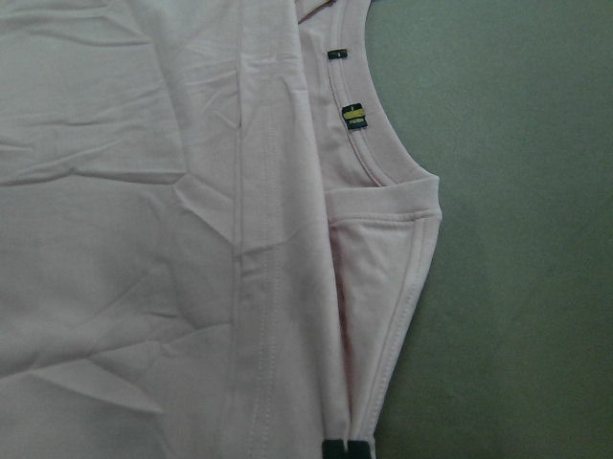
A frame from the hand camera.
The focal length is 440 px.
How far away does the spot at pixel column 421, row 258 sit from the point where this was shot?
21.8 cm.
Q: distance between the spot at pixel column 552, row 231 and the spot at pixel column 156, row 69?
26.2 cm.
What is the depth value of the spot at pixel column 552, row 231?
22.4 cm.
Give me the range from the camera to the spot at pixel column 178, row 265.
23.9 cm.
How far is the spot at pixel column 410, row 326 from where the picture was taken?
21.4 cm.
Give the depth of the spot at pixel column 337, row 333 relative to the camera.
20.3 cm.
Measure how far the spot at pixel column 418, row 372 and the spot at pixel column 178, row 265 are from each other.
13.4 cm.
